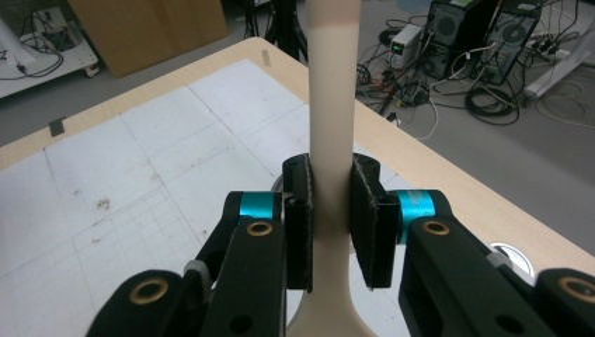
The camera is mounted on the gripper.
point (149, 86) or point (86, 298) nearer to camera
point (86, 298)
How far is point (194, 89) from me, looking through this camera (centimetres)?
56.2 cm
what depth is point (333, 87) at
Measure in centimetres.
9.1 cm
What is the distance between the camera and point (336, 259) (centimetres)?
11.1 cm
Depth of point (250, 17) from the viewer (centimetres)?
134.0 cm
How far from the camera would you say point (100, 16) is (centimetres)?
150.5 cm
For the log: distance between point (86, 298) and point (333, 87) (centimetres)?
38.1 cm
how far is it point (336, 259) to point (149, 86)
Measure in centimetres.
60.7 cm
